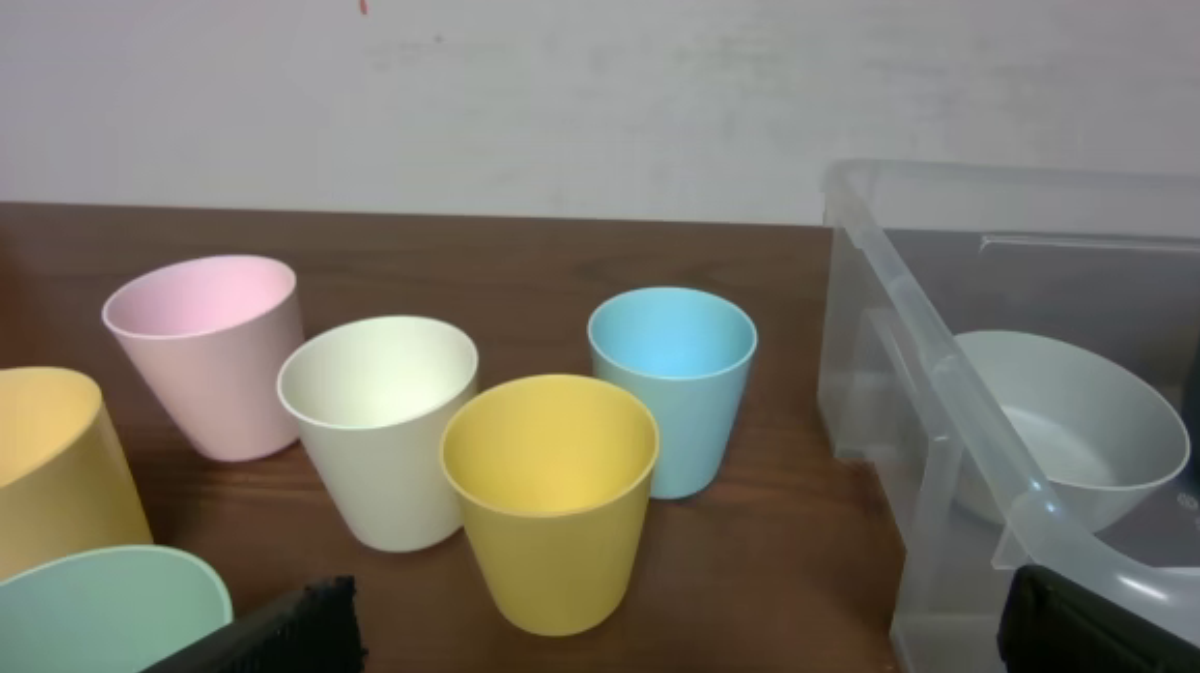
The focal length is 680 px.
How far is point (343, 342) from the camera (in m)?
0.29
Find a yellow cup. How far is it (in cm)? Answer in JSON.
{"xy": [550, 442], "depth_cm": 27.9}
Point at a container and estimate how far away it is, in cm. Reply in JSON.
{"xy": [1084, 259], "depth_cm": 36.8}
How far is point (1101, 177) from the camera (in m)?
0.34
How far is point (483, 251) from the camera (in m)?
0.54
